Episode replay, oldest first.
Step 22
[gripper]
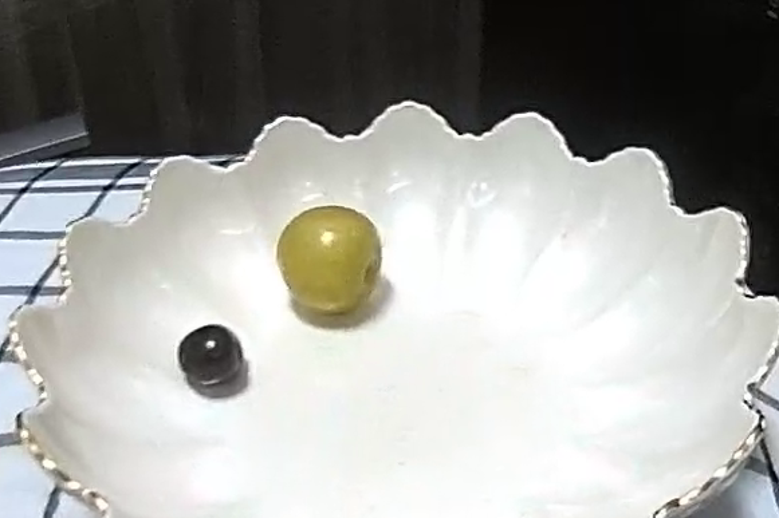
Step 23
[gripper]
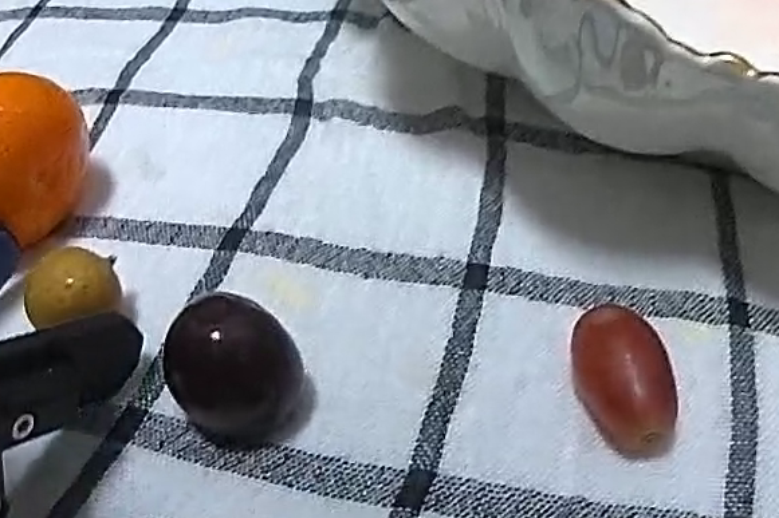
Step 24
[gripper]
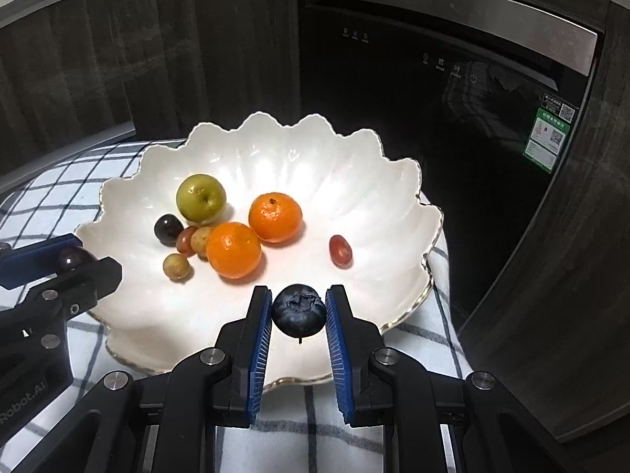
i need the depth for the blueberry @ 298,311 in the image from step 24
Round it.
about 11 cm
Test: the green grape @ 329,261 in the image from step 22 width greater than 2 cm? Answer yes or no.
yes
